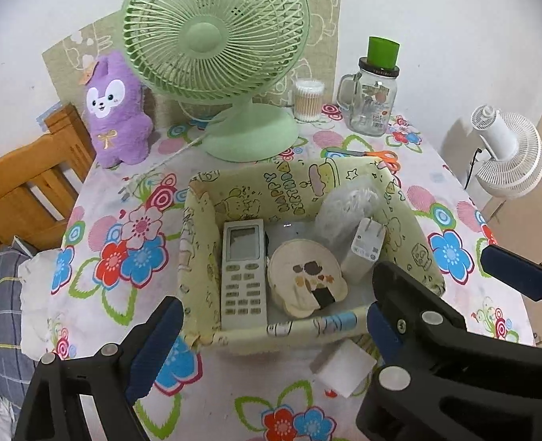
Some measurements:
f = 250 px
Query: Depth of the point at (147,290) from the viewer, in m? Format: JSON
Result: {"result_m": 0.258}
Query: I want to know how far the point at (290,355) is from the camera. Report lengths in m. Format: JSON
Result: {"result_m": 0.214}
Query: How far is the point at (167,112) from where the picture was taken, in m? Format: JSON
Result: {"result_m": 0.449}
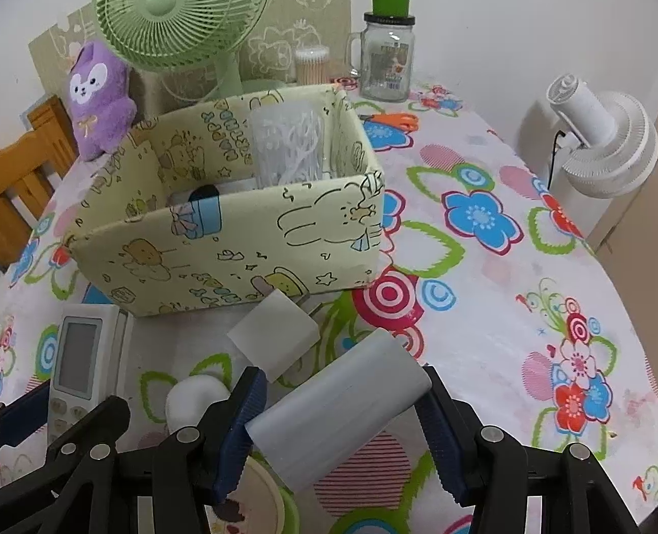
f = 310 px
Query: Depth of the point at (324,115) from the viewer, in m? Format: JSON
Result: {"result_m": 0.259}
Query: I want to know how far the point at (179,203) is from the camera. Report lengths in m. Format: JSON
Result: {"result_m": 0.286}
Query: How far is the point at (299,52) from where the picture was taken, in m? Format: JSON
Result: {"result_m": 0.408}
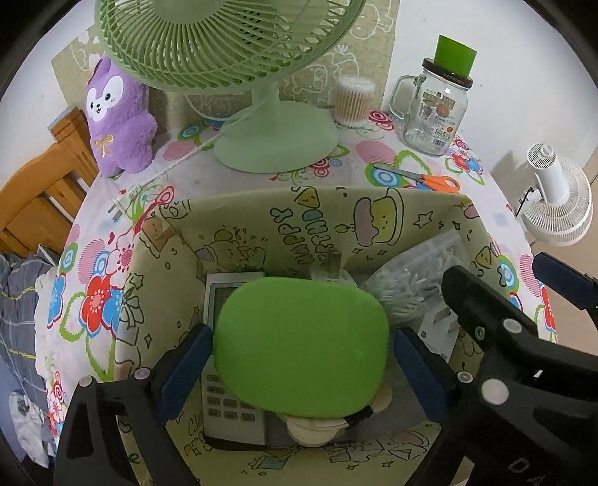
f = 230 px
Query: Depth of the point at (361,209) from the viewer, in m? Format: JSON
Result: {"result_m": 0.119}
Query: I want to know how far the point at (193,113) is from the camera. Report lengths in m. Format: JSON
Result: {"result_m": 0.307}
Query: How far is the point at (217,325) from where the picture was taken, in m? Format: JSON
Result: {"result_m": 0.109}
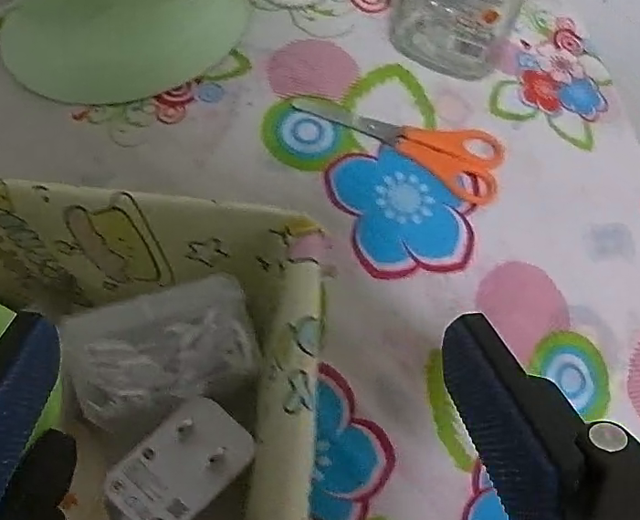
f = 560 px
Query: Depth of the point at (487,30) from the viewer, in m? Format: JSON
Result: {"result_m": 0.301}
Query: I want to know how far the point at (238,77) is from the camera. Report lengths in m. Format: JSON
Result: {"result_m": 0.326}
Query: How far is the point at (314,32) from where the picture was taken, in m? Format: JSON
Result: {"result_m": 0.352}
